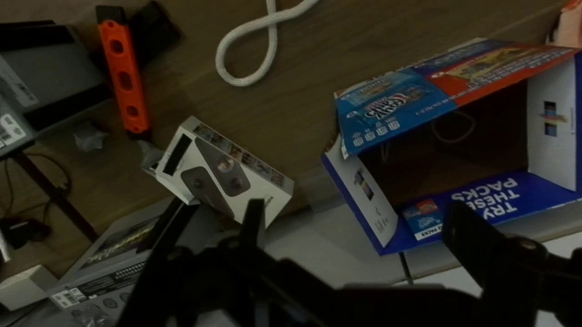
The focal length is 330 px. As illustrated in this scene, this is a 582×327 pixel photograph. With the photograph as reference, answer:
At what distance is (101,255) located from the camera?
592 millimetres

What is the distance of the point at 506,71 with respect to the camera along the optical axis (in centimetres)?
34.0

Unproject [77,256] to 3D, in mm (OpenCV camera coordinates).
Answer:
(-528, 226, 822)

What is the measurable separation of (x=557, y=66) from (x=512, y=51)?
0.049 meters

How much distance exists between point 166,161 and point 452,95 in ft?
1.560

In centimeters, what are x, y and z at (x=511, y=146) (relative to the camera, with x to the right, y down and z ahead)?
(34.0, -3.0, 51.7)

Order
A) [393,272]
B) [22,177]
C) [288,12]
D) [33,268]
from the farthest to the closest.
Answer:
[33,268] → [22,177] → [288,12] → [393,272]

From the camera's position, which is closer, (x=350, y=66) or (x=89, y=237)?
(x=350, y=66)

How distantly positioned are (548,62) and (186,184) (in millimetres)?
551

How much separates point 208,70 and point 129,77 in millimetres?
138

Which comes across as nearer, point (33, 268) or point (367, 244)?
point (367, 244)

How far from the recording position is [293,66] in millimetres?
564

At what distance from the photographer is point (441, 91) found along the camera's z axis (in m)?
0.370

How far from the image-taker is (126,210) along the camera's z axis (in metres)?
0.748

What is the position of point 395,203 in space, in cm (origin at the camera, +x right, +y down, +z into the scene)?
(15.4, 5.7, 50.0)

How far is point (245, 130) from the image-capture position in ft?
2.054

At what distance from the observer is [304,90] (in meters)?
0.580

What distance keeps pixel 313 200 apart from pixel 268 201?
0.345ft

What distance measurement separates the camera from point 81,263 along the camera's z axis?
604 millimetres

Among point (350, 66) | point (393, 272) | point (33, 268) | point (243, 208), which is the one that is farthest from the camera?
point (33, 268)

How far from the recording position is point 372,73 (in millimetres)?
557

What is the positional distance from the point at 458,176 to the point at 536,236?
0.124m

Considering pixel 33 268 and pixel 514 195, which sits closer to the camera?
pixel 514 195
